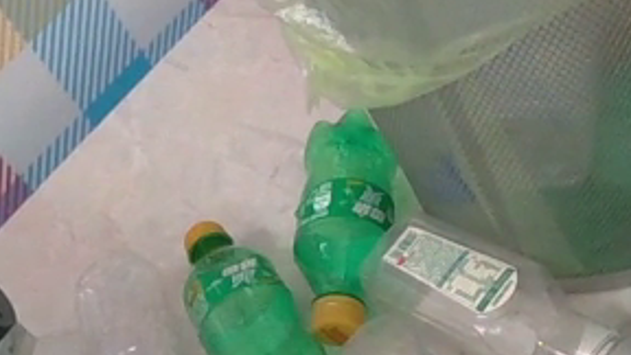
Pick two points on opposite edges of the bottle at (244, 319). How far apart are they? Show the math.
Real size ~ 5.9 cm
Endpoints: (202, 343), (290, 294)
Size in the image = sqrt((290 - 202)**2 + (343 - 294)**2) = 101 px
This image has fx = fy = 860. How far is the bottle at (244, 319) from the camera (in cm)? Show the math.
Distance = focal length * real size / size in the image = 860 * 5.9 / 101 = 50.2 cm
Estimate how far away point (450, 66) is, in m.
0.35
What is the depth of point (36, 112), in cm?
80.2
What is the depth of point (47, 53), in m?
0.79
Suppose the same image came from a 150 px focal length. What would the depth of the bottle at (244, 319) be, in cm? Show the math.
Distance = focal length * real size / size in the image = 150 * 5.9 / 101 = 8.8 cm
